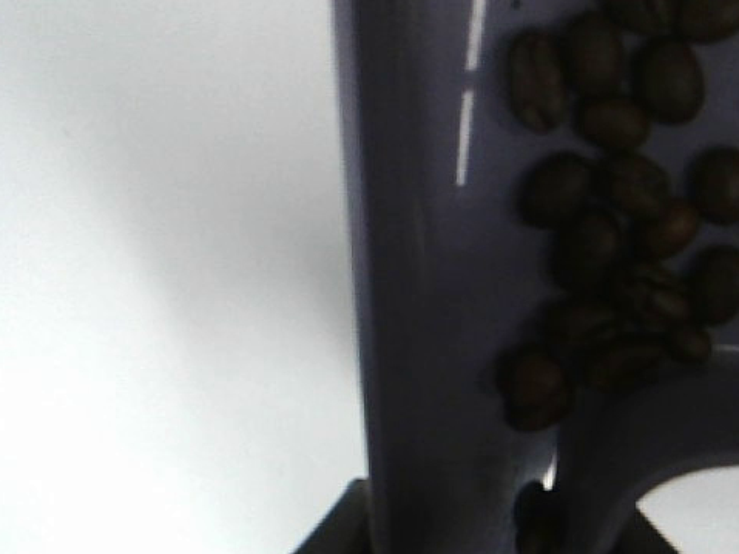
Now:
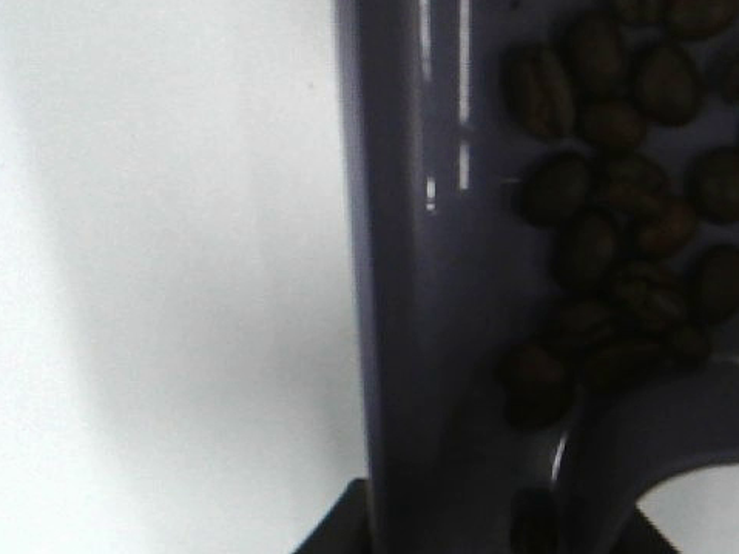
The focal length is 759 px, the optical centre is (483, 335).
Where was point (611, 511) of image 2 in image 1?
on the gripper
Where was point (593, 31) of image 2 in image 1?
moved
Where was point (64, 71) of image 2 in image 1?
out of view
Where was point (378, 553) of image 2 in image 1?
on the gripper
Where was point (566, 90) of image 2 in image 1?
moved
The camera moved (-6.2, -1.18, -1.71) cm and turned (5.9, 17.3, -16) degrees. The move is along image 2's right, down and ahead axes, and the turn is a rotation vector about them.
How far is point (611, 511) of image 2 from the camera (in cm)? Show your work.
Match in image 1: it moves with the camera, so can't triangulate
Depth ~ 10.4 cm
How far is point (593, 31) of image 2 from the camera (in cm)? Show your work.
Match in image 1: it moved, so can't triangulate
Depth ~ 10.7 cm
